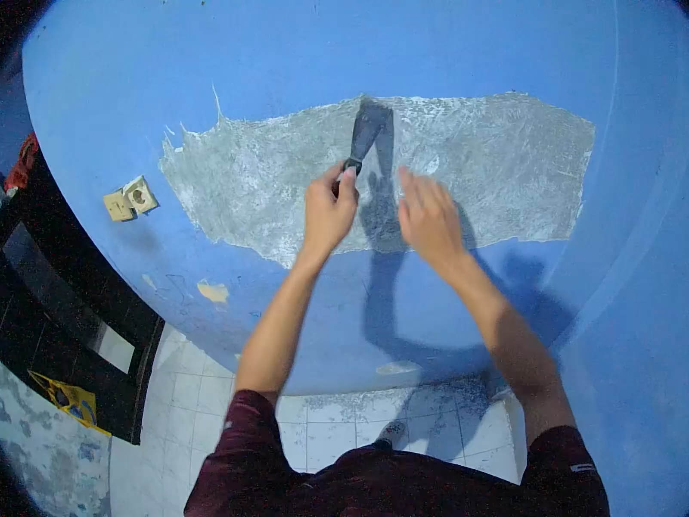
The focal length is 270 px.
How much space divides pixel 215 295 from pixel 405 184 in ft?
2.129

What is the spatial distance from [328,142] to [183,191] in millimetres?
323

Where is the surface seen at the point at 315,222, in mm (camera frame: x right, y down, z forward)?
(-37, -46, 335)

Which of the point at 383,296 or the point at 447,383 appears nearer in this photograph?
the point at 383,296

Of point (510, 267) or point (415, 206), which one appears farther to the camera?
point (510, 267)

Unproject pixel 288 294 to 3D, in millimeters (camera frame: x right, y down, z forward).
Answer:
(-74, 47, 343)

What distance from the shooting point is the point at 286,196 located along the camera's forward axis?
1.627ft

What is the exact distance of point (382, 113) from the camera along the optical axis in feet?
1.189

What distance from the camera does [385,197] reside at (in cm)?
49.9

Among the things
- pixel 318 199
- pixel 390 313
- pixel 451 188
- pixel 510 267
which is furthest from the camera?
pixel 390 313

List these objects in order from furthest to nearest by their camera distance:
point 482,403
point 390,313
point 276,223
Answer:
point 482,403 → point 390,313 → point 276,223

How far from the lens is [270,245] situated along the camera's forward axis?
0.589 metres

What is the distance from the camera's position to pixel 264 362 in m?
0.336

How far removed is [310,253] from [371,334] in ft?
2.074

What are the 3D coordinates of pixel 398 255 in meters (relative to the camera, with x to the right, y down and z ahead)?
(0.126, -0.008, 0.612)

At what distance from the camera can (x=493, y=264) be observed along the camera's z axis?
2.028 feet

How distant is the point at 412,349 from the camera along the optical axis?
1008mm

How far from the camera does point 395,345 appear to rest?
0.963 m

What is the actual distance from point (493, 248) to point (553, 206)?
7.82 inches

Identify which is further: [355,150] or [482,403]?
[482,403]

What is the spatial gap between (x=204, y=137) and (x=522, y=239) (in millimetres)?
747

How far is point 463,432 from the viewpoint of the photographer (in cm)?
113.7

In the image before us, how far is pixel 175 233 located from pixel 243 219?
208 mm
